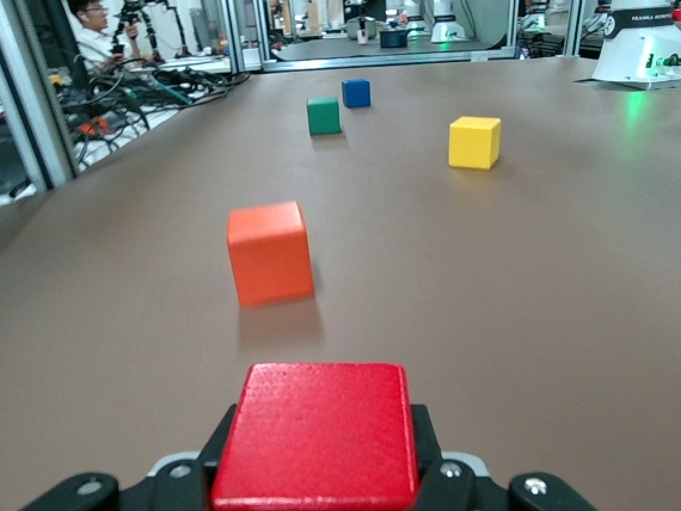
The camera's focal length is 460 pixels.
Along the viewing direction, how far away is the point at (515, 504)? Measure in centimetres. A rough figure will do.

Around 10 cm.

Could you estimate how far the point at (289, 102) is from the camera? Measure in centimetres. A rough figure will do.

About 108 cm.

Determine whether the point at (160, 307) is positioned farther from the camera than the point at (0, 268). (yes/no)

No.

Is the point at (574, 67) farther from the camera than the point at (558, 246), or is it the other way around?

The point at (574, 67) is farther.

In this photo, does the point at (608, 57) lie less than 180 cm from the point the shot was taken from? (yes/no)

Yes.

